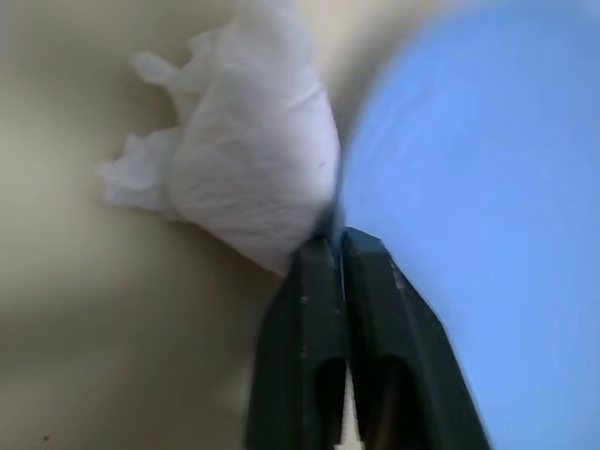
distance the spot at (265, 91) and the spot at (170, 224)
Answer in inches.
Best guess: 1.5 inches.
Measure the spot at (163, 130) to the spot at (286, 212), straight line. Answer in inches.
approx 1.3 inches
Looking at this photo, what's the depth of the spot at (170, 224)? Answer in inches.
It's roughly 3.4 inches from the lens.
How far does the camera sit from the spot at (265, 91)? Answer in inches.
Estimated at 2.8 inches.
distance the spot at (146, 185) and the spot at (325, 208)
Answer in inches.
About 1.6 inches, straight-line.
